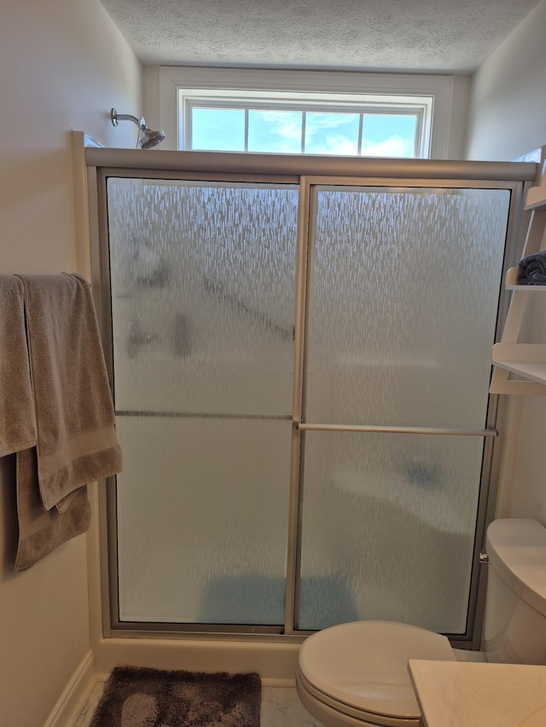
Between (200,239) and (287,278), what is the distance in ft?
1.04

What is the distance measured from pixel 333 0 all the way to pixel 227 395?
52.1 inches

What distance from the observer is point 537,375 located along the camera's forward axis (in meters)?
1.12

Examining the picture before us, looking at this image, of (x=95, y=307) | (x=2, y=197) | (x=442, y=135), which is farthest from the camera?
(x=442, y=135)

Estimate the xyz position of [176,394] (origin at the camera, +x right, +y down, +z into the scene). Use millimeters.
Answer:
(-338, 107, 1637)

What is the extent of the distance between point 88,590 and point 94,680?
1.12 ft

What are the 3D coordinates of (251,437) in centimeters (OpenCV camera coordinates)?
(-8, 26, 167)

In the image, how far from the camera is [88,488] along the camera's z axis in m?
1.61

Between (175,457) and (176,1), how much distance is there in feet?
4.98

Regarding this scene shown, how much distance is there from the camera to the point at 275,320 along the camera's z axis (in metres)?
1.59

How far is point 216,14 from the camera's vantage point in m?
1.58

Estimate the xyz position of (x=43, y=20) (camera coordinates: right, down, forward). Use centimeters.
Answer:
(-59, -88, 120)

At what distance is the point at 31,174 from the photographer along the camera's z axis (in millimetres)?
1205

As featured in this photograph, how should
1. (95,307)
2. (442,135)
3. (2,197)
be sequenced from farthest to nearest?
(442,135)
(95,307)
(2,197)

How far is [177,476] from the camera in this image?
5.56ft

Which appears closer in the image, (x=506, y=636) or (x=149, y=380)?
(x=506, y=636)

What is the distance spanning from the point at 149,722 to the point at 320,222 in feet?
5.70

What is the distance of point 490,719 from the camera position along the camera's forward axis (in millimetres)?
789

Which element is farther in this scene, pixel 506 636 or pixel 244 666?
pixel 244 666

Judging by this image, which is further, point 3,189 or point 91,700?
point 91,700

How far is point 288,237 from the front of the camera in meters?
1.55

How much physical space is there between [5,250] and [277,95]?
59.5 inches

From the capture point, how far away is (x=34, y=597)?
1.31 meters
